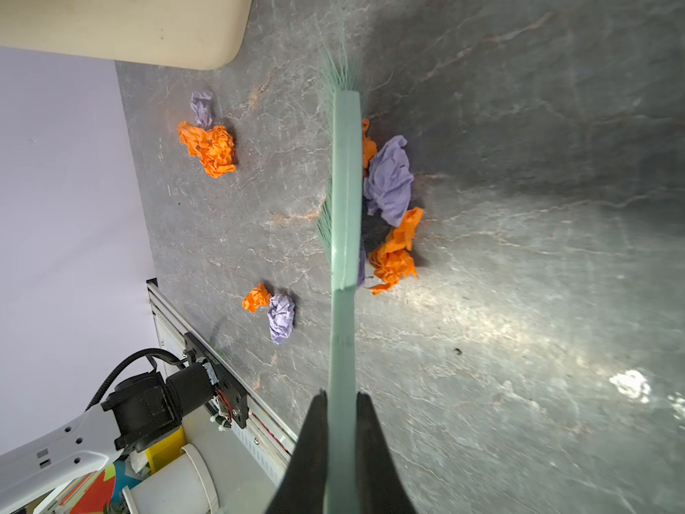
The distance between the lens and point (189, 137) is 11.9 inches.
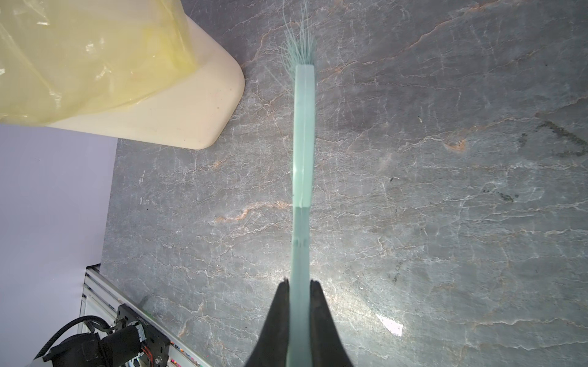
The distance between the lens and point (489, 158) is 8.7 inches.
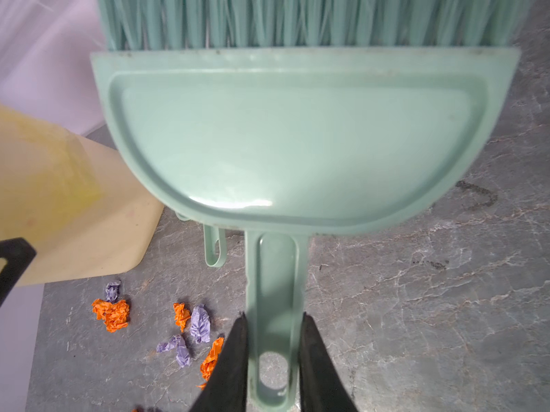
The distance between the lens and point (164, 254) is 15.3 inches.
